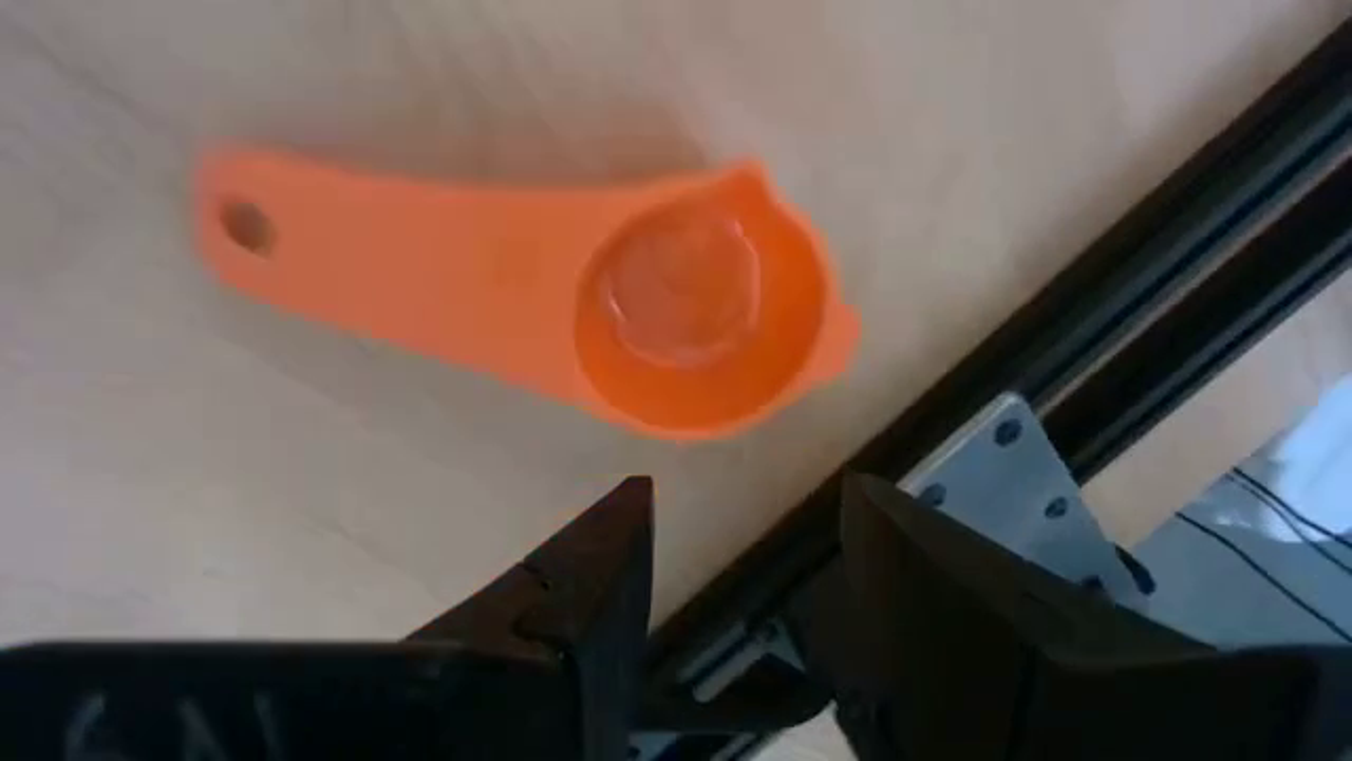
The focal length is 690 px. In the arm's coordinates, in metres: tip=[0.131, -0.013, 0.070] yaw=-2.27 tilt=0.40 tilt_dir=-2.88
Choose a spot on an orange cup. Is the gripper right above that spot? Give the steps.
Orange cup: at (632, 297)
Where the gripper would land: (628, 309)
Gap right in the picture ≈ 0.001 m
Gap up in the picture ≈ 0.003 m
Picture right, in the arm's axes = (cos(yaw), sin(yaw)) = (cos(-2.27), sin(-2.27)) = (-0.644, -0.765)
Picture up, in the arm's axes = (-sin(yaw), cos(yaw)) = (0.765, -0.644)
Move = gap right * picture right + gap up * picture up = 0.001 * (-0.644, -0.765) + 0.003 * (0.765, -0.644) = (0.002, -0.003) m
Target = tip + move = (0.131, -0.013) + (0.002, -0.003) = (0.133, -0.016) m
Distance to move = sqrt(0.002^2 + (-0.003)^2) = 0.004 m
Lined up (within 0.02 m)? 0.004 < 0.02, so yes
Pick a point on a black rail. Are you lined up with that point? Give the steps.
Black rail: at (1141, 364)
Where the gripper would land: (628, 309)
Gap right in the picture ≈ 0.180 m
Gap up in the picture ≈ -0.046 m
Picture right, in the arm's axes = (cos(yaw), sin(yaw)) = (cos(-2.27), sin(-2.27)) = (-0.644, -0.765)
Picture up, in the arm's axes = (-sin(yaw), cos(yaw)) = (0.765, -0.644)
Move = gap right * picture right + gap up * picture up = 0.180 * (-0.644, -0.765) + (-0.046) * (0.765, -0.644) = (-0.151, -0.108) m
Target = tip + move = (0.131, -0.013) + (-0.151, -0.108) = (-0.020, -0.121) m
Distance to move = sqrt((-0.151)^2 + (-0.108)^2) = 0.186 m
Lined up (within 0.02 m)? 0.186 >= 0.02, so no
